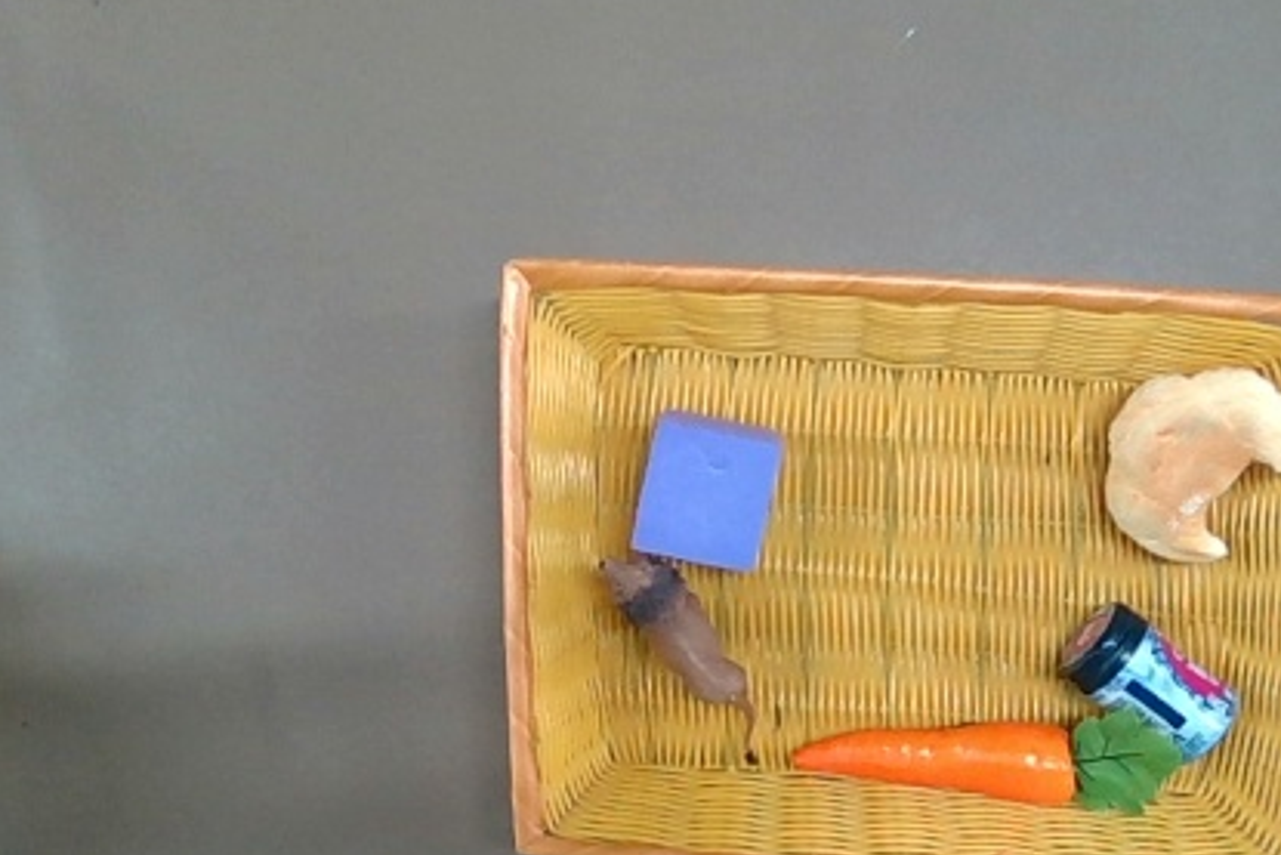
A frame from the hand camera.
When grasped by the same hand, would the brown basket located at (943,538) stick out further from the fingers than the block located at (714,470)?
Yes.
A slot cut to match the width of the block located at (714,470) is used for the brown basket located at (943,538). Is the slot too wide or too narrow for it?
Too narrow.
